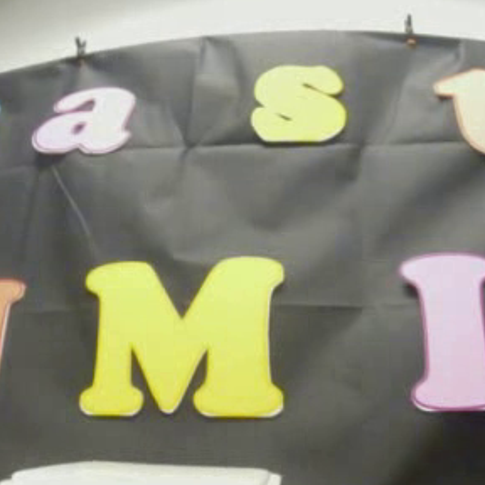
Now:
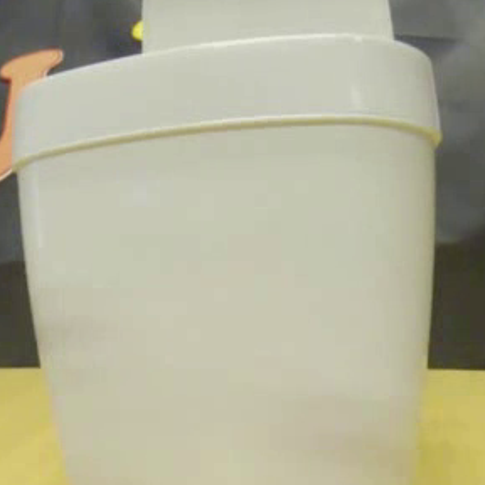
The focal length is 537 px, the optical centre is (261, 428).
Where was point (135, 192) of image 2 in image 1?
out of view
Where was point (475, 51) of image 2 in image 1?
[376, 320]
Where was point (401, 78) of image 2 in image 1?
out of view
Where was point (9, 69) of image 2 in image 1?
out of view
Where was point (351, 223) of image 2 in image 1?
out of view
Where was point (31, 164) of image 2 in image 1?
out of view
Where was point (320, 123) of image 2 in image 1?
out of view
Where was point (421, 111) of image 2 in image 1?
out of view
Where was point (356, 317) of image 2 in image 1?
out of view
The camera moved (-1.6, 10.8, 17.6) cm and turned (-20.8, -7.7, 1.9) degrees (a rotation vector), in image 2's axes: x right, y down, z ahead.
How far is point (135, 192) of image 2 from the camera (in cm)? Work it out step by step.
Match in image 1: out of view, so can't triangulate
Depth by eye ≈ 19.9 cm
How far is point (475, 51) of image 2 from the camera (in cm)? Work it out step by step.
Match in image 1: (376, 320)
Lens distortion: too large to triangulate
Depth by eye ≈ 51.2 cm
